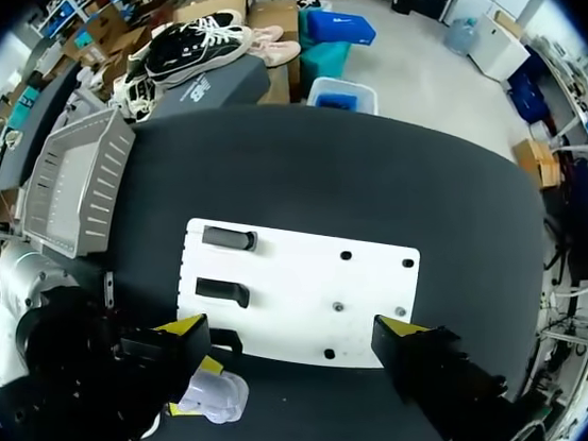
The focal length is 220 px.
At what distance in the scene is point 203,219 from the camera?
0.272 m

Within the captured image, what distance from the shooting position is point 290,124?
11.78 inches

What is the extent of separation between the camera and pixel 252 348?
238 mm

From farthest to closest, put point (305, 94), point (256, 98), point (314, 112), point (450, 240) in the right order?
point (305, 94)
point (256, 98)
point (314, 112)
point (450, 240)

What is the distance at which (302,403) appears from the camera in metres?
0.227

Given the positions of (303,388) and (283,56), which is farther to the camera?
(283,56)

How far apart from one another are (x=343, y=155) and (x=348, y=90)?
89.8 cm

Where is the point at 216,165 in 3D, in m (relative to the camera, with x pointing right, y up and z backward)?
(-0.107, 0.078, -0.292)

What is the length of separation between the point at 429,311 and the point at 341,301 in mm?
128

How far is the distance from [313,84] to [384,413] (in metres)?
1.190

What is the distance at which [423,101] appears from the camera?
117.8 centimetres

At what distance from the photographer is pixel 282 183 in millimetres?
282

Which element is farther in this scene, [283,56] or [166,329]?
[283,56]

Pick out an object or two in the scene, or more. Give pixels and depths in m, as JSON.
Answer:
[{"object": "case", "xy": [215, 395], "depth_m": 0.084}, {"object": "board", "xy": [298, 289], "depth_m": 0.249}]

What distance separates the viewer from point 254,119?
0.304m

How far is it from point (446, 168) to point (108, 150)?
1.719 feet

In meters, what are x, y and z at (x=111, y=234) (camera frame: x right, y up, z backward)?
(-0.304, -0.017, -0.282)

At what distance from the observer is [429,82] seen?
1.218 metres
